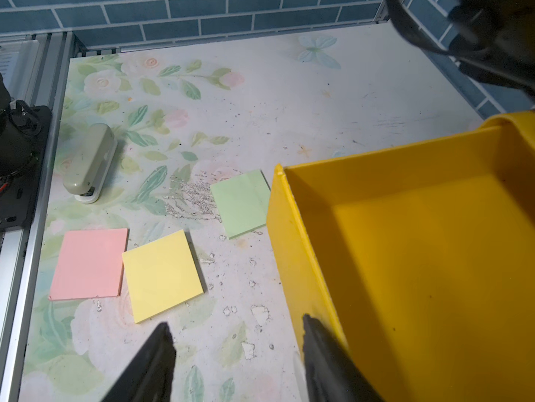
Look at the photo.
Which is closer to the camera if you compare the yellow sticky note seen at (159, 267) and the pale green sticky note seen at (241, 194)?
the yellow sticky note
How much jaw opening does the yellow sticky note seen at (159, 267) require? Roughly is fine.
3 inches
Can you measure the pale green sticky note seen at (241, 194) to the yellow sticky note seen at (159, 267)? Roughly is fine.
5 inches
